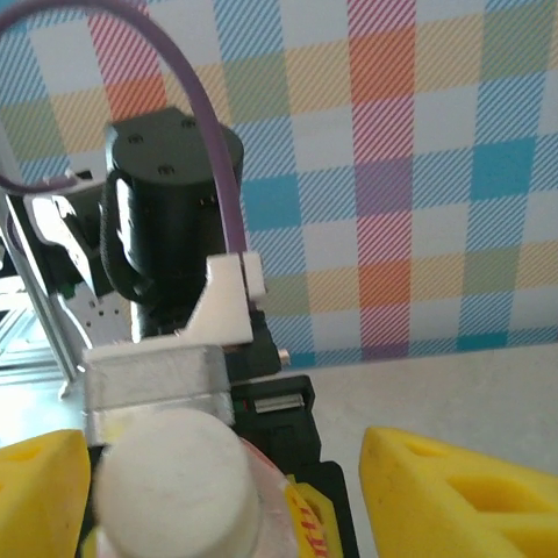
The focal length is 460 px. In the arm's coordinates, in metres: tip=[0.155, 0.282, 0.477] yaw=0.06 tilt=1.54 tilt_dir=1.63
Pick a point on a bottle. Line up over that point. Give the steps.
Bottle: at (184, 491)
Where the gripper would land: (223, 452)
Offset right in the picture ~ -0.007 m
Offset up in the picture ~ -0.013 m
Picture right, in the arm's axes = (cos(yaw), sin(yaw)) = (cos(0.06), sin(0.06)) = (0.998, 0.060)
Picture up, in the arm's axes = (-sin(yaw), cos(yaw)) = (-0.060, 0.998)
Move = offset right * picture right + offset up * picture up = -0.007 * (0.998, 0.060) + (-0.013) * (-0.060, 0.998) = (-0.006, -0.013) m
Target = tip + move = (0.155, 0.282) + (-0.006, -0.013) = (0.149, 0.269) m
Length of the move = sqrt((-0.006)**2 + (-0.013)**2) = 0.014 m
Lined up before moving (within 0.02 m)? 0.014 < 0.02, so yes
